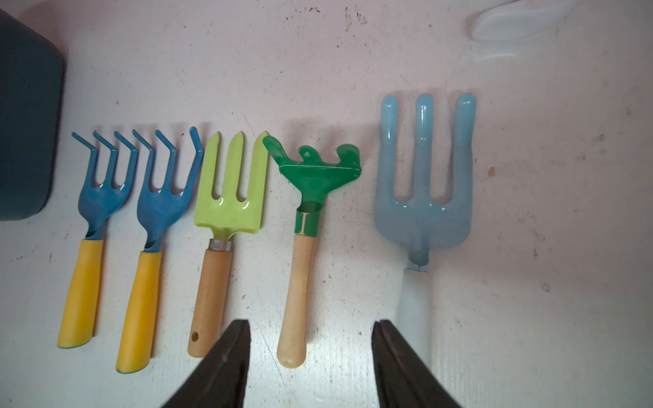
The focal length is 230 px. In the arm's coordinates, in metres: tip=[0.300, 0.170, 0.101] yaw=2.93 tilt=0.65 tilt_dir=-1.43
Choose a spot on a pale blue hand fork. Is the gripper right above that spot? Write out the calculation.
Pale blue hand fork: at (418, 223)
Where the gripper would land: (347, 288)
Offset right in the picture ≈ 0.053 m
Offset up in the picture ≈ 0.047 m
Picture right, in the arm's axes = (cos(yaw), sin(yaw)) = (cos(2.93), sin(2.93)) = (-0.978, 0.210)
Picture up, in the arm's axes = (-sin(yaw), cos(yaw)) = (-0.210, -0.978)
Move = offset right × picture right + offset up × picture up = 0.053 × (-0.978, 0.210) + 0.047 × (-0.210, -0.978) = (-0.062, -0.035) m
Goal = tip + move = (0.300, 0.170) + (-0.062, -0.035) = (0.238, 0.135) m
Length of the move = √((-0.062)² + (-0.035)²) = 0.071 m
Lined up (within 0.02 m)? 0.071 ≥ 0.02, so no
